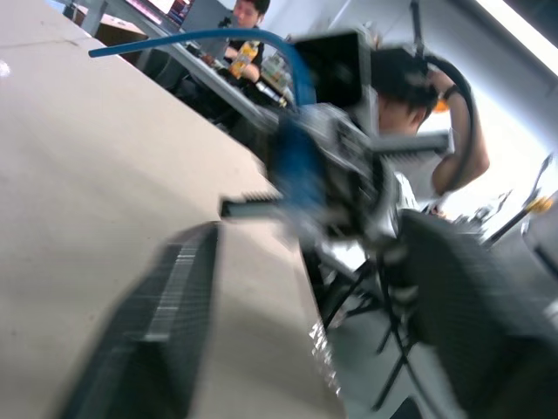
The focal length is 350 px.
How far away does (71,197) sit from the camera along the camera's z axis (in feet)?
0.749

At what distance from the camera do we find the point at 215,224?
0.100 meters

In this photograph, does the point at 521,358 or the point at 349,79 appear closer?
the point at 521,358

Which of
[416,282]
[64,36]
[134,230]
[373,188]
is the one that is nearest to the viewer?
[416,282]

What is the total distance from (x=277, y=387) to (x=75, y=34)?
1.734ft

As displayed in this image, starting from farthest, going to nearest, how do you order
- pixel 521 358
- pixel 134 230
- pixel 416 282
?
pixel 134 230, pixel 416 282, pixel 521 358

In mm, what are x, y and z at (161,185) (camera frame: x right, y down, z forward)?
(-108, -23, 320)

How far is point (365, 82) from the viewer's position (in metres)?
0.177

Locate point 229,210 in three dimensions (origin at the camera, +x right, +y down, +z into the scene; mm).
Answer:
(-26, 0, 186)

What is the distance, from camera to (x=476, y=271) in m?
0.068

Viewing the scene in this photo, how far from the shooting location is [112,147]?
31.3 centimetres

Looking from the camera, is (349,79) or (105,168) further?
(105,168)

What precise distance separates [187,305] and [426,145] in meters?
0.140

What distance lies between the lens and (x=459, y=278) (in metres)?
0.070

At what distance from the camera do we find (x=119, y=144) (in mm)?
326

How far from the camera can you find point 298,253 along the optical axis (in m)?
0.414

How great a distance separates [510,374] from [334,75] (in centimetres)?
15.5

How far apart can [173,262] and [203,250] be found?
0.012m

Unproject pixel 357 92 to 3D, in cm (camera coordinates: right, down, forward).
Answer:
(4.1, -6.1, 17.8)

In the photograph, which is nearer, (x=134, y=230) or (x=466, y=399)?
(x=466, y=399)

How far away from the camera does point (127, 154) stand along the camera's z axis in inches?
12.66

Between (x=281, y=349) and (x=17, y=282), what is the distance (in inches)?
6.79

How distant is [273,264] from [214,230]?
0.857 ft
